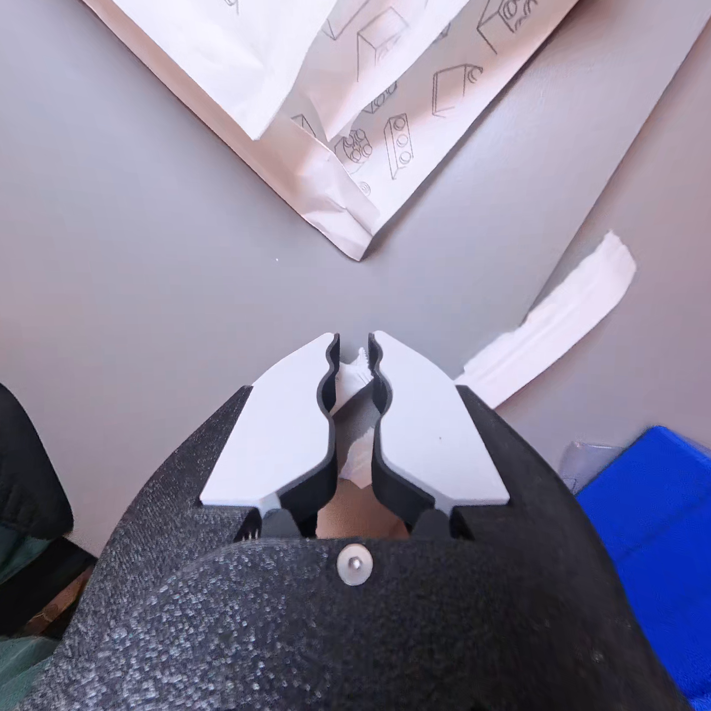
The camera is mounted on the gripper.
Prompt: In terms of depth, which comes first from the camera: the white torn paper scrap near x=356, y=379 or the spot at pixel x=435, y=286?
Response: The spot at pixel x=435, y=286.

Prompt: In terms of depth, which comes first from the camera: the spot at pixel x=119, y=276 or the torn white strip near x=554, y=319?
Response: The torn white strip near x=554, y=319.

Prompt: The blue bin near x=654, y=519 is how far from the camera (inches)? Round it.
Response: 5 inches.

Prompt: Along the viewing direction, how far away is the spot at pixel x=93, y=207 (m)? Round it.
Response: 0.18 metres.

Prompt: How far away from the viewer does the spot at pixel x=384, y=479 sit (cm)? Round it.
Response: 7 centimetres.

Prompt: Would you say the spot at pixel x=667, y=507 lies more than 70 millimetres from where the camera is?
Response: Yes.

